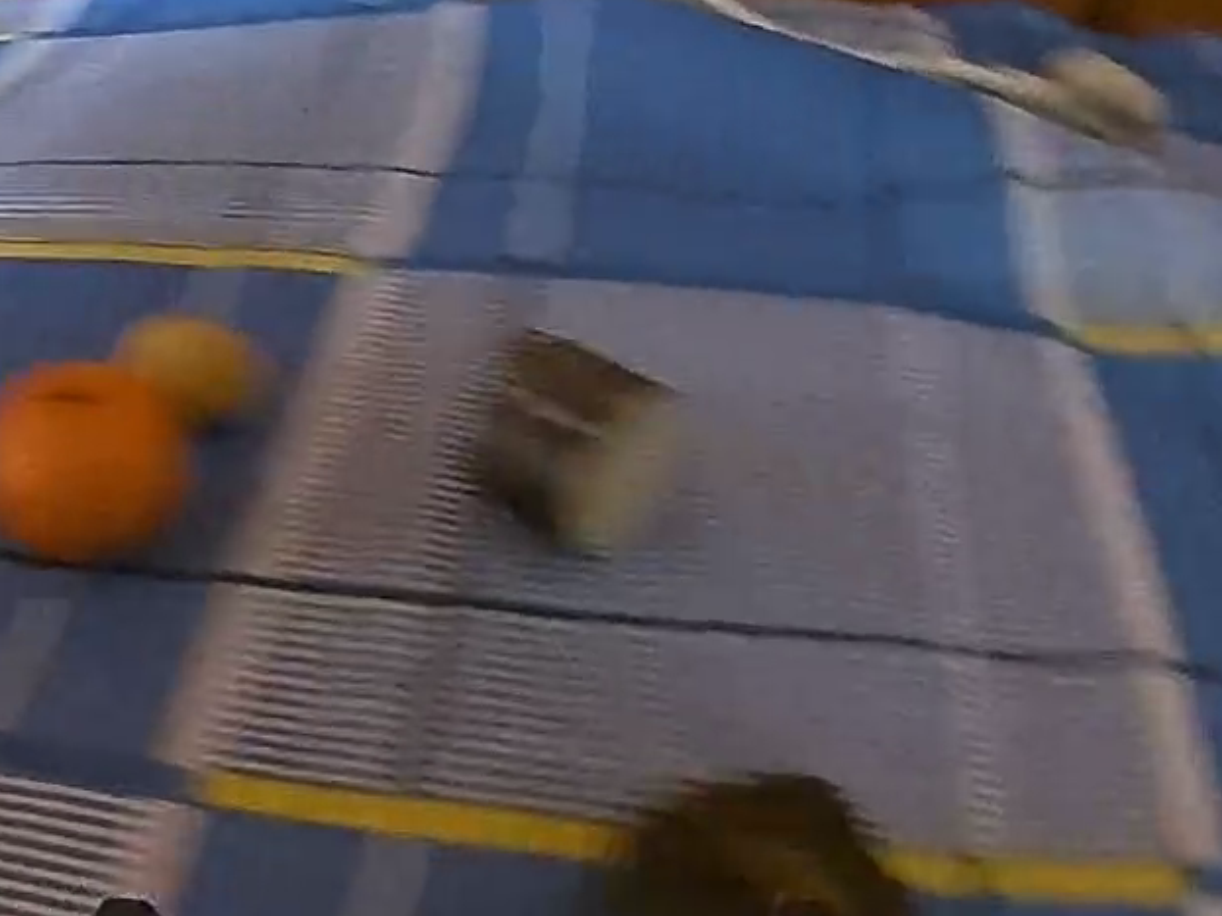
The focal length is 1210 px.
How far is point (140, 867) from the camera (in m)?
0.179
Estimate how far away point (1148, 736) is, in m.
0.186
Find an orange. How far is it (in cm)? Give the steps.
Position in the image: (79, 446)
Edge pixels: (80, 363), (80, 563)
Span in the image = 563 − 363 = 200 px
Actual span ≈ 3.7 cm
Depth = focal length × actual span ÷ span in the image = 1210 × 3.7 ÷ 200 = 22.4 cm
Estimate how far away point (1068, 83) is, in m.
0.315
